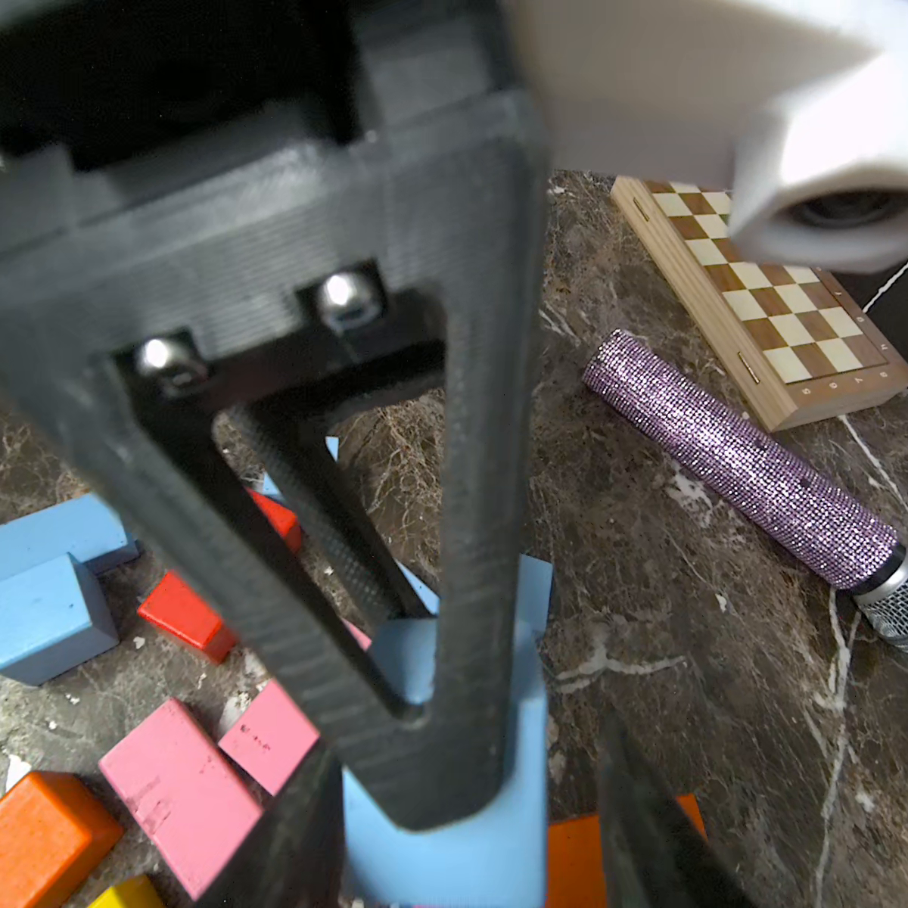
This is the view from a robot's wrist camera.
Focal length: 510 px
1. how far is the hand from the blue block at (44, 619) at the finger tips
Answer in millimeters. Just the number.
168
2. How far should the hand move laterally to line up with the cube at (29, 853) in millimeters? Just the number. Positive means right.
-128
3. Would the hand remain short of the cube at (29, 853) following a 50 mm forward move along its axis? Write 1 for yes and 0 for no.
0
